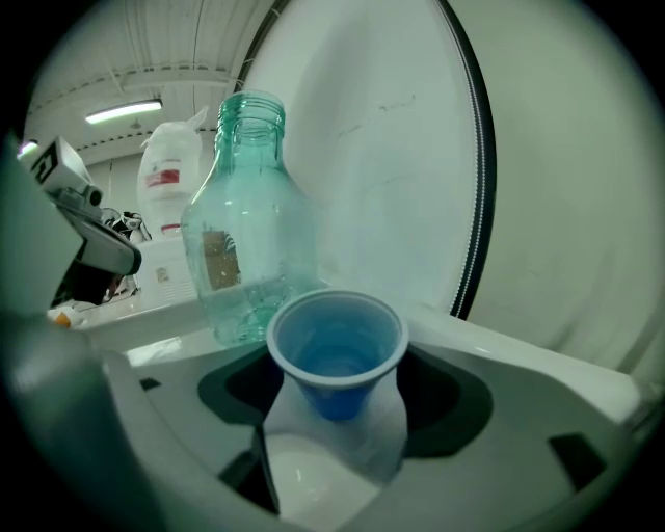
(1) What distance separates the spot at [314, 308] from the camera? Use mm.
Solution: Approx. 96 mm.
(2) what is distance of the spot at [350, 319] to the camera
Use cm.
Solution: Approx. 9.6 cm.
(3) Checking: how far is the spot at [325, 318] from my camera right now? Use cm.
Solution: Approx. 9.8 cm.
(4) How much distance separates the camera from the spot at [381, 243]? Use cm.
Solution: Approx. 15.8 cm.
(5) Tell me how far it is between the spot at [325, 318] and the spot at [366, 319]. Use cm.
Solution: Approx. 2.6 cm.
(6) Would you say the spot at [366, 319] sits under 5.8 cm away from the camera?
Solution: No.
